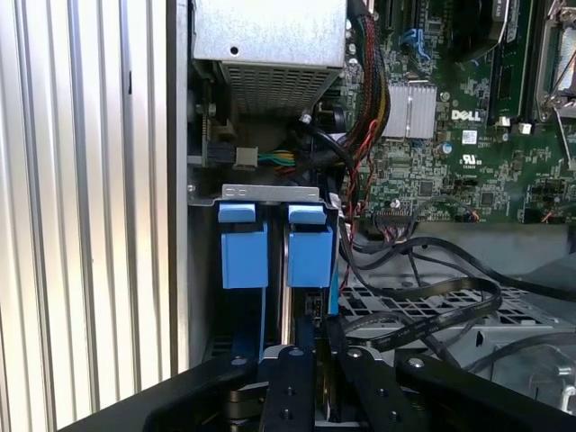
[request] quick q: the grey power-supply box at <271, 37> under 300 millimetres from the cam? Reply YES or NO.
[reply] YES
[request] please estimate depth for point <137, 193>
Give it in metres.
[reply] 0.297 metres
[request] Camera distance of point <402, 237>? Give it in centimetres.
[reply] 31.0 centimetres
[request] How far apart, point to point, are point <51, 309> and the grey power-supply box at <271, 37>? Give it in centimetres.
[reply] 29.2 centimetres
